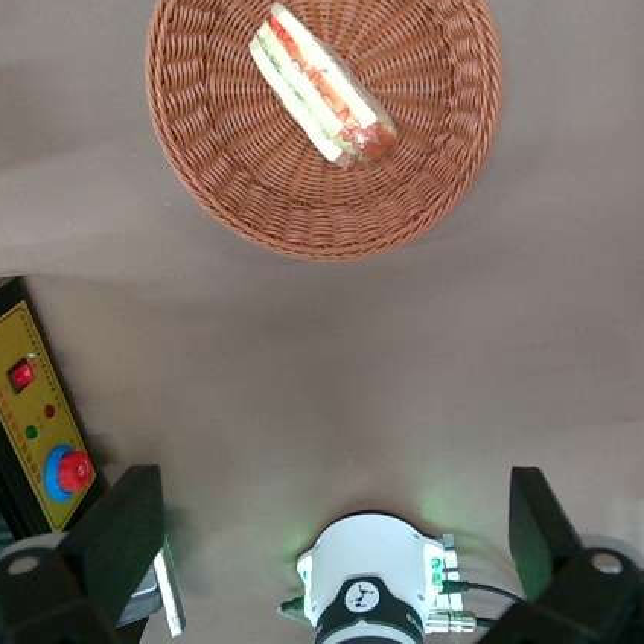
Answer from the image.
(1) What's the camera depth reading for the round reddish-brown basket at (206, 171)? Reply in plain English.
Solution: Looking through the camera, the round reddish-brown basket is about 20.7 in away.
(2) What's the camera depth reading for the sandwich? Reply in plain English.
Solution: Looking through the camera, the sandwich is about 17.4 in away.
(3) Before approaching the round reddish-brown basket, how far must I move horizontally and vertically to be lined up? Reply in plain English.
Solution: You point straight at the round reddish-brown basket after moving 5.7 in to the left and 3.7 in up.
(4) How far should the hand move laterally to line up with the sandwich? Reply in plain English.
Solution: The side-to-side move that centers the gripper on the sandwich is 1.3 in to the left.
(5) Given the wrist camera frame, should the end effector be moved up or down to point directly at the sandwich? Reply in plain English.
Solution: In the gripper's camera frame, the direction toward the sandwich is up.
